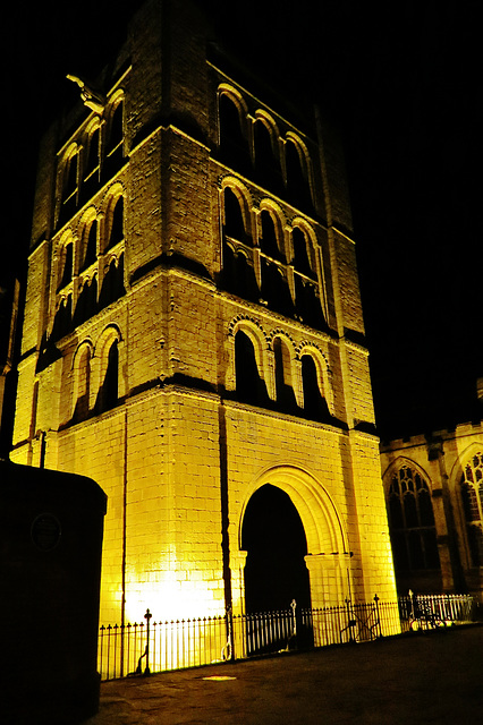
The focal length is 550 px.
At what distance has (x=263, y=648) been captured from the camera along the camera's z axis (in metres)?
16.8

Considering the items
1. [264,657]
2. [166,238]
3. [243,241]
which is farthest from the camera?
[243,241]

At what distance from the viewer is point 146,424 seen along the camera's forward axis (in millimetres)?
13906

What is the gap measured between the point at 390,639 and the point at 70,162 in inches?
829

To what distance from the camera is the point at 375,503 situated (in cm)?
1823

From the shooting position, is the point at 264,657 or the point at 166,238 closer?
the point at 264,657

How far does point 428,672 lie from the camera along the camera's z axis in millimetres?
9531

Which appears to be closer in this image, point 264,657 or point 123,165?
point 264,657

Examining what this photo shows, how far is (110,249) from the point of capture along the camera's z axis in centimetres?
1808

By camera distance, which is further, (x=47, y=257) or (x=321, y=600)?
(x=47, y=257)

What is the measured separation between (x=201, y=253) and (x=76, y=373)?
5.89m

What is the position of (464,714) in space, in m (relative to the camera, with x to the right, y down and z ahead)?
(2.69, 4.24, 6.68)

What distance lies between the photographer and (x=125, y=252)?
55.6 ft

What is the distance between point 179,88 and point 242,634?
1581 cm

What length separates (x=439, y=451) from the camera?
24.2 meters

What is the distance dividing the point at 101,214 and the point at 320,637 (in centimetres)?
1505

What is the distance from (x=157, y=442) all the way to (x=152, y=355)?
2359mm

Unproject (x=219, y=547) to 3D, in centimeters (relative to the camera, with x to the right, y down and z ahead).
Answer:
(-53, 447, 1334)

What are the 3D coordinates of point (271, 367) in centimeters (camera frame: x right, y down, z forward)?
(91, 15, 1680)

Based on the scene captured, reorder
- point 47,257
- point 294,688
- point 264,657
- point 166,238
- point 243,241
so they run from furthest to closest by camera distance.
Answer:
1. point 47,257
2. point 243,241
3. point 166,238
4. point 264,657
5. point 294,688

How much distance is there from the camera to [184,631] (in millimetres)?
11977

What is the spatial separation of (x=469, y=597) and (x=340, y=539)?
22.0 feet

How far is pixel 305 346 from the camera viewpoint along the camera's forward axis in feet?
60.2
